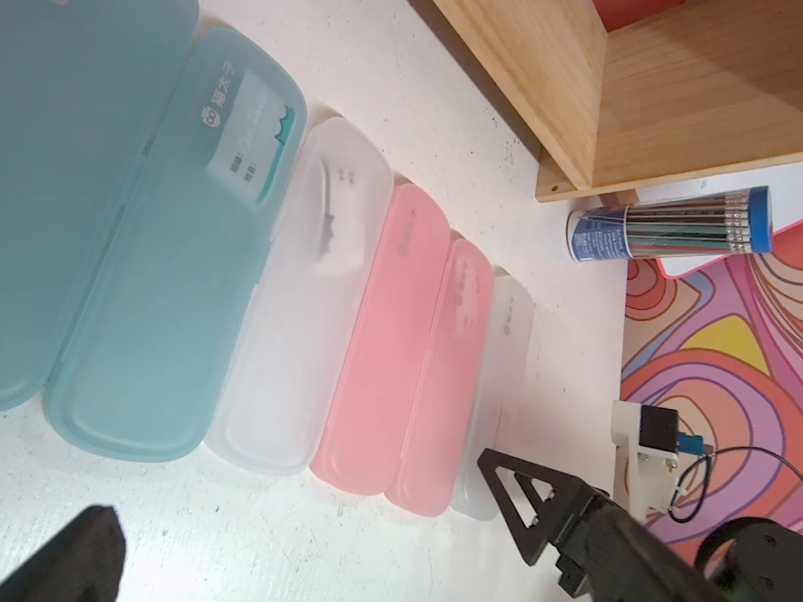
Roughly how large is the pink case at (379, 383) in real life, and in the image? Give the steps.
True size ~ 21.6 cm
Opposite edges: (347, 491), (434, 202)
Size in pixels = sqrt((434 - 347)**2 + (491 - 202)**2) = 302 px
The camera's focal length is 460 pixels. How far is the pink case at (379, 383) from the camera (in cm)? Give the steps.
Depth = focal length * true size / size in pixels = 460 * 21.6 / 302 = 32.9 cm
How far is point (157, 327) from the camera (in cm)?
22.2
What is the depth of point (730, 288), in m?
0.74
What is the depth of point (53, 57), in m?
0.20
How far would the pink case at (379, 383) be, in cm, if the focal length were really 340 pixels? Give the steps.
Depth = focal length * true size / size in pixels = 340 * 21.6 / 302 = 24.3 cm
